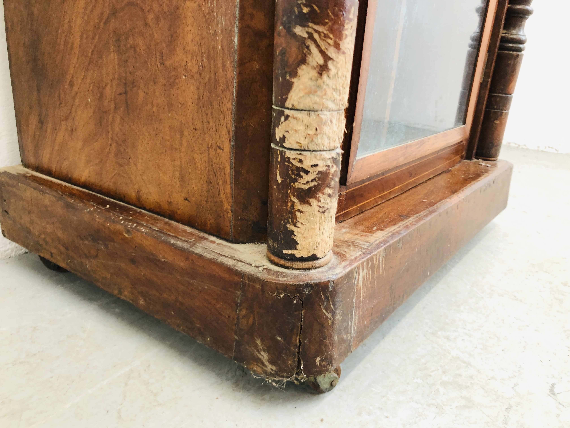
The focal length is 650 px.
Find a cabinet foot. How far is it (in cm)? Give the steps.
Location: (325, 381)
Edges: (310, 387), (340, 374)
Span in the image = sqrt((340 - 310)^2 + (387 - 374)^2) = 33 px
Actual span: about 2.7 cm
Depth = focal length * actual span / span in the image = 650 * 2.7 / 33 = 53.2 cm
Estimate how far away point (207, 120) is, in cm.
54.2
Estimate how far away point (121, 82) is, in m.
0.598
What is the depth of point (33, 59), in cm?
67.4
